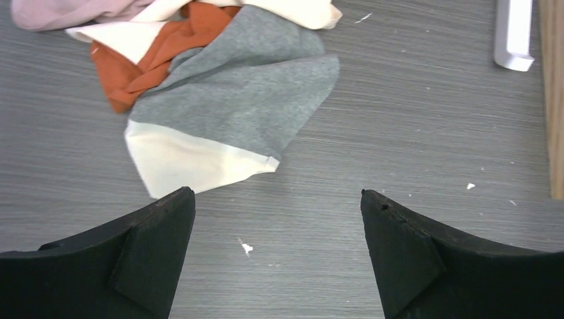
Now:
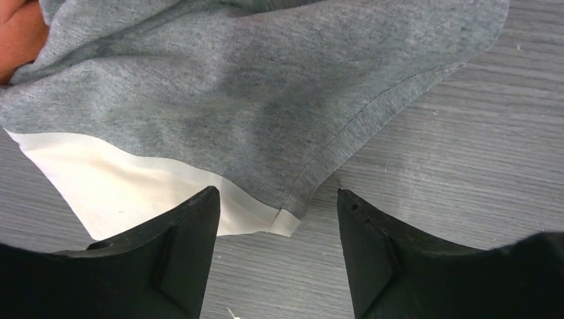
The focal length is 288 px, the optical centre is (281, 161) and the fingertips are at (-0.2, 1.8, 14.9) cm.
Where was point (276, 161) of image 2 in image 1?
[264, 133]
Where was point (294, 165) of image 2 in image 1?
[272, 137]
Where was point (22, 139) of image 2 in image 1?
[134, 126]
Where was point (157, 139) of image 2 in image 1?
[204, 127]
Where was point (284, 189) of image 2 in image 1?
[269, 146]
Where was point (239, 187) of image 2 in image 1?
[245, 150]
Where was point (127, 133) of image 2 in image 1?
[190, 122]
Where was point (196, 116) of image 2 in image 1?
[225, 115]
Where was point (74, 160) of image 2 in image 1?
[155, 141]
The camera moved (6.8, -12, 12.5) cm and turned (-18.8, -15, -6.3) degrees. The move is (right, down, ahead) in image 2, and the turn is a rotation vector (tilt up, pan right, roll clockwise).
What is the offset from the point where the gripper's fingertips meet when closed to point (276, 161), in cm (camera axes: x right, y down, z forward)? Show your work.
Match in image 1: (264, 133)
Lens distortion: small
Without the rotation = (264, 133) rotated by (18.8, 15, 6.3) degrees = (352, 31)
Parallax in y = 31 - 161 = -130 px
Pixels from centre = 31 - 161 = -130 px
Depth = (focal length * move down - pixels from centre * move ahead) / parallax = (288 * (-12) - (-130) * 12.5) / (-130) = (-3456 - (-1625)) / (-130) = -1831 / (-130) = 14.1 cm
Right of the camera = (x - centre x) * depth / focal length = (276 - 281) * 14.1 / 288 = -0.2 cm
Down from the camera = (y - centre y) * depth / focal length = (161 - 161) * 14.1 / 288 = 0.0 cm
From the fingertips = (right, down, depth) - fingertips = (-0.2, 0.0, 14.1) - (-0.2, 1.8, 14.9) = (0.0, -1.8, -0.8) cm
Between the fingers? maybe
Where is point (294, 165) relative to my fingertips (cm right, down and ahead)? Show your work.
Match in image 1: (272, 137)
Lens distortion: small
Without the rotation = (272, 137) rotated by (18.8, 15, 6.3) degrees = (361, 36)
Parallax in y = 36 - 165 = -129 px
Pixels from centre = 36 - 161 = -125 px
Depth = (focal length * move down - pixels from centre * move ahead) / parallax = (288 * (-12) - (-125) * 12.5) / (-129) = (-3456 - (-1562.5)) / (-129) = -1893.5 / (-129) = 14.7 cm
Right of the camera = (x - centre x) * depth / focal length = (294 - 281) * 14.7 / 288 = 0.7 cm
Down from the camera = (y - centre y) * depth / focal length = (165 - 161) * 14.7 / 288 = 0.2 cm
From the fingertips = (right, down, depth) - fingertips = (0.7, 0.2, 14.7) - (-0.2, 1.8, 14.9) = (0.9, -1.6, -0.2) cm
Between the fingers? maybe
